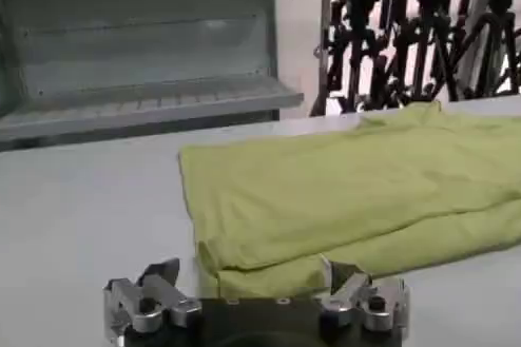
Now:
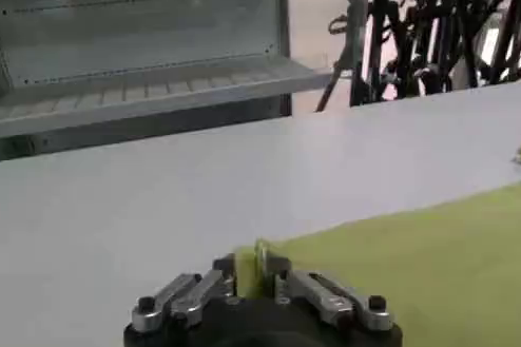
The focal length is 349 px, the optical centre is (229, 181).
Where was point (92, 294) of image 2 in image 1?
[19, 227]
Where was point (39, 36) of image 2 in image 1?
[54, 55]
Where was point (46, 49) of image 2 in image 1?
[60, 66]
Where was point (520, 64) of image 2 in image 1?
[502, 89]
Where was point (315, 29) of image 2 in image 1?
[303, 52]
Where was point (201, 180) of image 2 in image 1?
[125, 166]
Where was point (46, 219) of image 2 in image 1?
[8, 187]
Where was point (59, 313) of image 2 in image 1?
out of view
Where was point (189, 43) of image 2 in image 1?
[185, 64]
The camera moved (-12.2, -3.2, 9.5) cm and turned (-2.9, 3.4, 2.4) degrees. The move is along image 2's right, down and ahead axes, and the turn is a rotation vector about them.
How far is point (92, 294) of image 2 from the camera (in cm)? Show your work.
Match in image 1: (19, 227)
Lens distortion: small
Corrected for the turn = (19, 227) rotated by (2.9, -3.4, -2.4) degrees = (-7, 220)
Shift in x = -7 - 92 = -99 px
Pixels from centre = -7 - 229 = -236 px
Depth = (focal length * move right - pixels from centre * move ahead) / shift = (349 * (-12.2) - (-236) * 9.5) / (-99) = (-4257.8 - (-2242)) / (-99) = -2015.8 / (-99) = 20.4 cm
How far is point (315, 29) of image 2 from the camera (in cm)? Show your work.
Match in image 1: (303, 52)
Lens distortion: small
Corrected for the turn = (303, 52) rotated by (2.9, -3.4, -2.4) degrees = (277, 30)
Shift in x = 277 - 315 = -38 px
Pixels from centre = 277 - 229 = 48 px
Depth = (focal length * move right - pixels from centre * move ahead) / shift = (349 * (-12.2) - 48 * 9.5) / (-38) = (-4257.8 - 456) / (-38) = -4713.8 / (-38) = 124.0 cm
